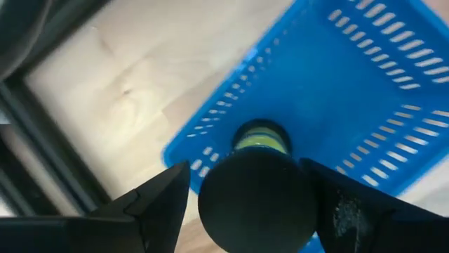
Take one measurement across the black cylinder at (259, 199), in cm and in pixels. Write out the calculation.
Real span ≈ 4.1 cm
Edges: (198, 199), (315, 199)
Span in the image = 315 - 198 = 117 px
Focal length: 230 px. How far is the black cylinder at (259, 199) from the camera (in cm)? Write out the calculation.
Depth = focal length × real span / span in the image = 230 × 4.1 / 117 = 8.1 cm
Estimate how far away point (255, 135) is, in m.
0.16
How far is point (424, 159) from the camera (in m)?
0.12
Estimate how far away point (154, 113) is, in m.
0.19
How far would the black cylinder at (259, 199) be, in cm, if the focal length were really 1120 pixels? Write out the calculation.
Depth = focal length × real span / span in the image = 1120 × 4.1 / 117 = 39.2 cm
